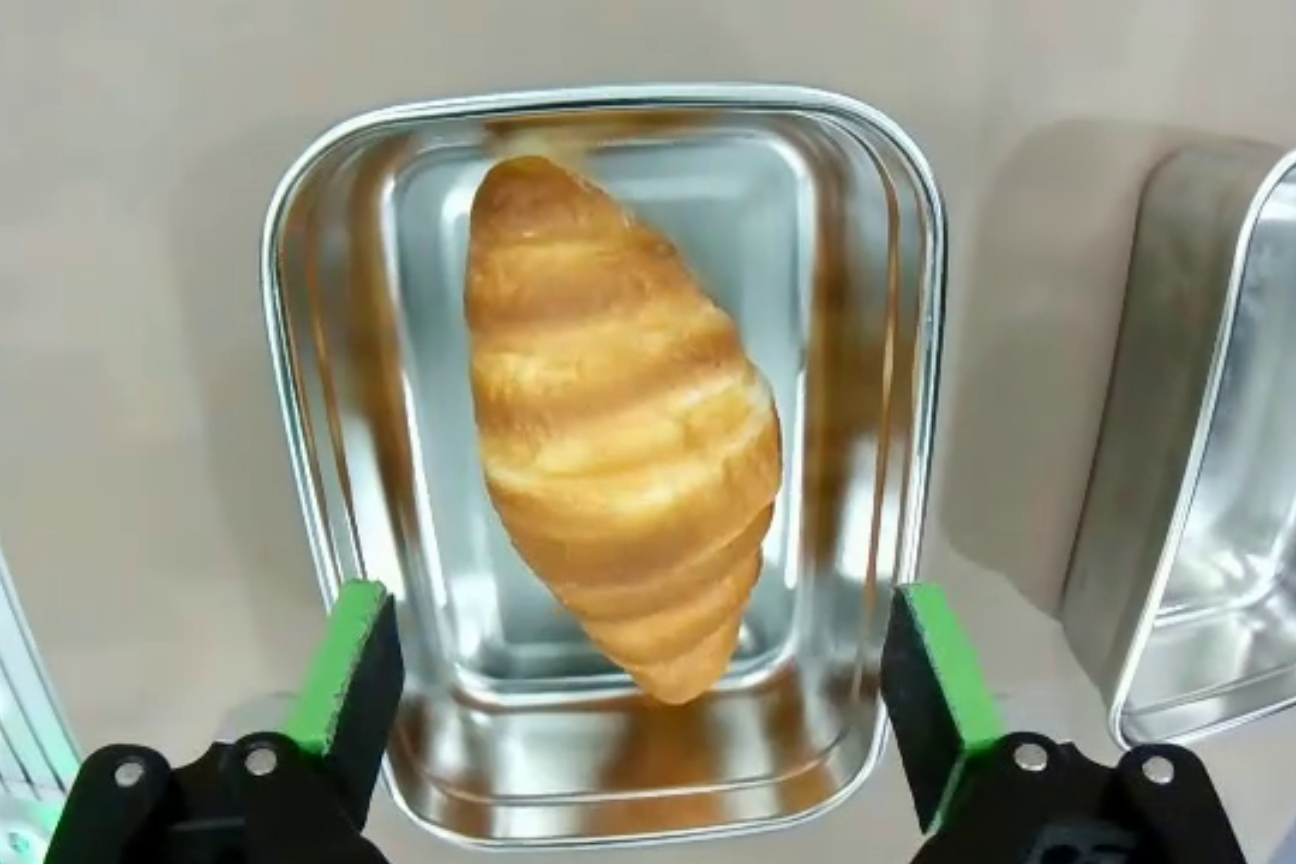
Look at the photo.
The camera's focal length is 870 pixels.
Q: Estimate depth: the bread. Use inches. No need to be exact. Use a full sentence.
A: The bread sits 7 inches from the camera.
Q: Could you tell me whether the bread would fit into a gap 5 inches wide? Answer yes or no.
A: yes
